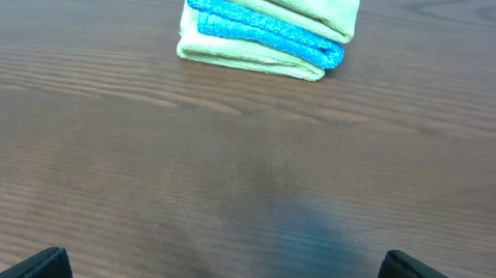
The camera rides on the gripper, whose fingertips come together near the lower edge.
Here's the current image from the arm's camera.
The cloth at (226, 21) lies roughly 27.3 cm from the fingertips.
